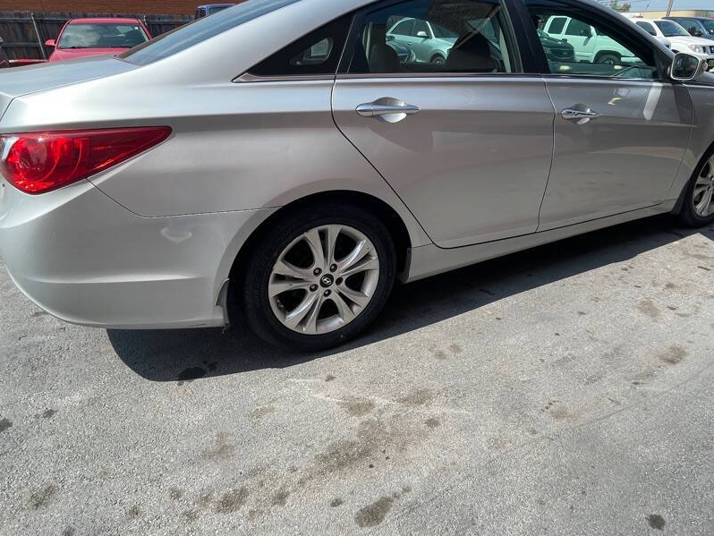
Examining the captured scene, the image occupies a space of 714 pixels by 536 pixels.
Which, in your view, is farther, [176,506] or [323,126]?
[323,126]

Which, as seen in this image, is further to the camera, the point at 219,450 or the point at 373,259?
the point at 373,259

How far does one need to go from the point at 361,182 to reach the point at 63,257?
1181mm

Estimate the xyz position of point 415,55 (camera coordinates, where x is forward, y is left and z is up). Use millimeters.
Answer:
(2544, -283, 1024)

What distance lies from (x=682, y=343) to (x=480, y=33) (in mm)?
1871

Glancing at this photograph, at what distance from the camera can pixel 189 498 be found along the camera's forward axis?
1.88 metres

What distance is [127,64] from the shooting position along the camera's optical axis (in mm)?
2323

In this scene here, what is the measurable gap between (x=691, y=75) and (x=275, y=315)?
2977 millimetres

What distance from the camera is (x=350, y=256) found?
2499 millimetres

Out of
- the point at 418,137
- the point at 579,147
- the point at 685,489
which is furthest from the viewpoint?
the point at 579,147

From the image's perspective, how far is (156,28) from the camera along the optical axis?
808 inches

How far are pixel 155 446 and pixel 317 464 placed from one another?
2.03 ft

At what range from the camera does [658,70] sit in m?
3.28

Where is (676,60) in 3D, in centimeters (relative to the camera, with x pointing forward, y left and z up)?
(324, -201, 130)

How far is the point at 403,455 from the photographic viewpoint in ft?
6.63

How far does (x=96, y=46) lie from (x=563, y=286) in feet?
31.1

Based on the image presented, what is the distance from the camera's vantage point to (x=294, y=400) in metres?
2.33

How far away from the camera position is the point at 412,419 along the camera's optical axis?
7.20ft

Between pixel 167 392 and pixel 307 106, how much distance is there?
1.35 m

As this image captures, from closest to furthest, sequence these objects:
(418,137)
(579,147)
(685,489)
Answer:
1. (685,489)
2. (418,137)
3. (579,147)

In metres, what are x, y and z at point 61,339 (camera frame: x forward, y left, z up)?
(2.79, 1.47, -0.35)

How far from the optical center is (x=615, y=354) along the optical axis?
2569 millimetres

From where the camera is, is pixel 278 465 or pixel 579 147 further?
pixel 579 147
